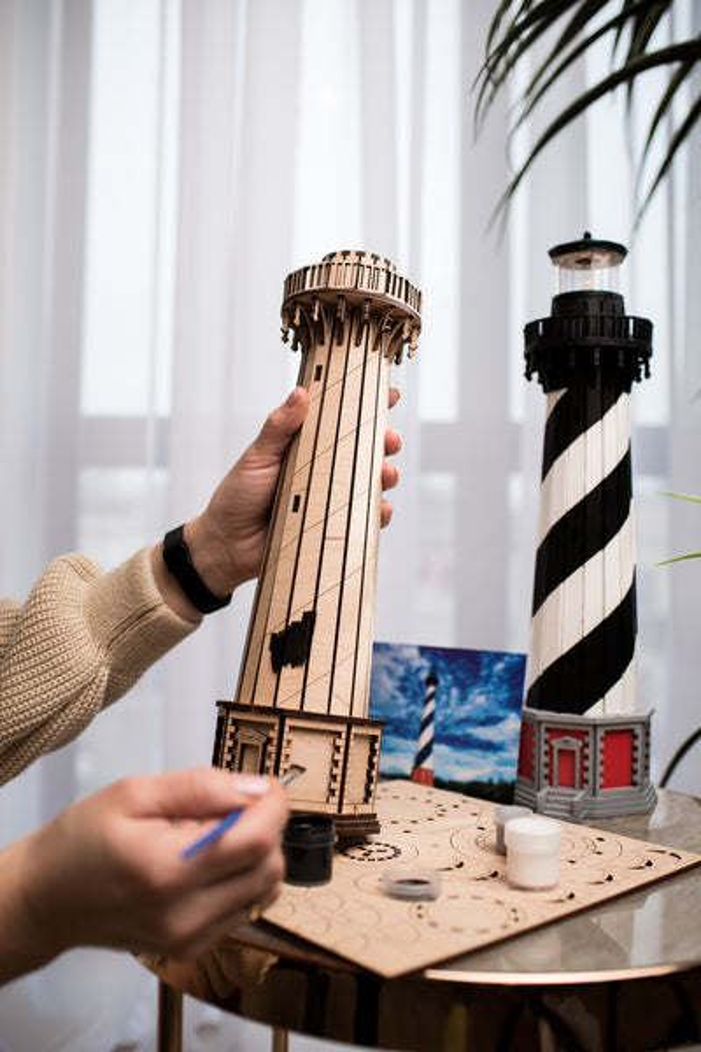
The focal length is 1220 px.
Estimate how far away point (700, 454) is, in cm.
116.2
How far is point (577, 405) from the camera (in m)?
0.852
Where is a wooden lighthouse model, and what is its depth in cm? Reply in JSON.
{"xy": [325, 547], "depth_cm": 74.3}
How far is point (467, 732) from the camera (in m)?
0.861
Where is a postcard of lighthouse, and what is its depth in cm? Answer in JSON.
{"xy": [449, 716], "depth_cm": 87.0}
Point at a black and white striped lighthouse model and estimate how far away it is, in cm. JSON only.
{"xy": [584, 554], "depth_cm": 84.3}
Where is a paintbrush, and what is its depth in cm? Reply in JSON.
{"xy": [233, 817], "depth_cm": 52.8}
